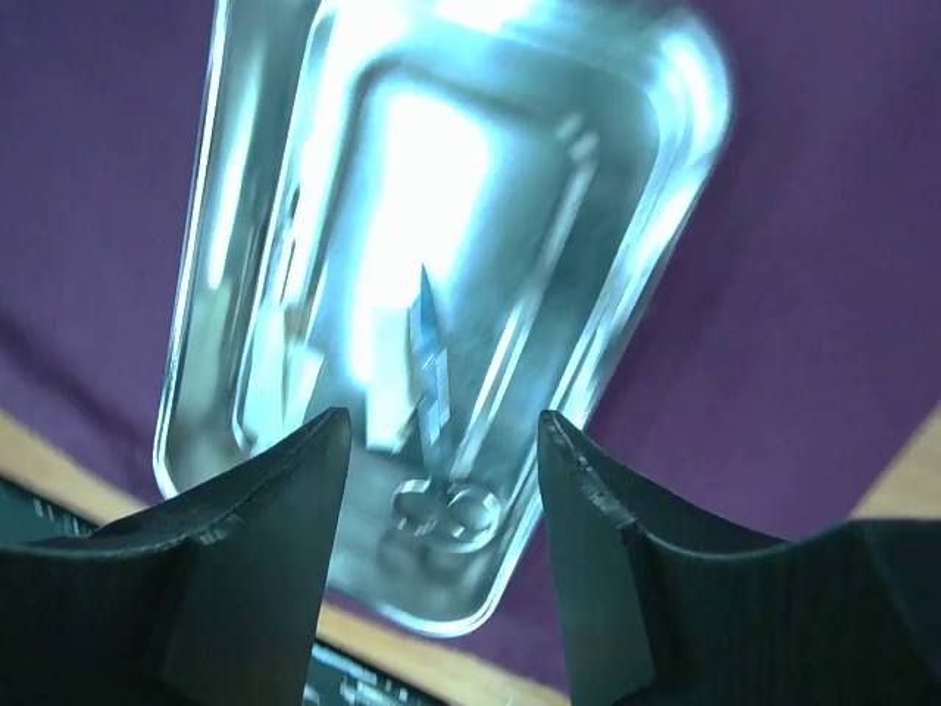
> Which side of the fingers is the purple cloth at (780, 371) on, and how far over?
0.124 meters right
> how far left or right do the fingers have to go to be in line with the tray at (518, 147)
0.026 meters right
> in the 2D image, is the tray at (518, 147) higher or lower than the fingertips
higher
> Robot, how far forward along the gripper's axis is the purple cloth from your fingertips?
around 0.051 meters
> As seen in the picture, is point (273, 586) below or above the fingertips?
below
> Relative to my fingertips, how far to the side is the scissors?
0.007 meters left
